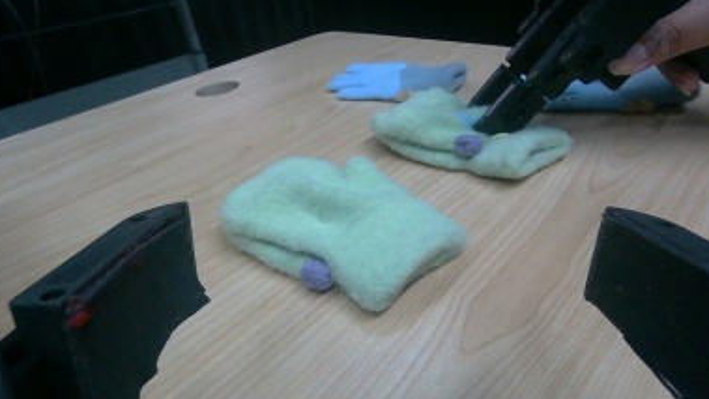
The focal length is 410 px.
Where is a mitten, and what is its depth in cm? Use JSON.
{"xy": [318, 218], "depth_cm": 20.0}
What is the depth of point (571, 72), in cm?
21.6
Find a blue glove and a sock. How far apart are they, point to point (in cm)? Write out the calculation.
Blue glove: at (371, 79), depth ≈ 38.8 cm
Sock: at (423, 128), depth ≈ 25.5 cm
Gap in the image plane ≈ 7.7 cm
Depth gap = 38.8 − 25.5 = 13.3 cm
Total distance = √(gap in the image plane² + depth gap²) = √(7.7² + 13.3²) = 15.4 cm
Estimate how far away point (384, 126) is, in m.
0.266
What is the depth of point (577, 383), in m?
0.133
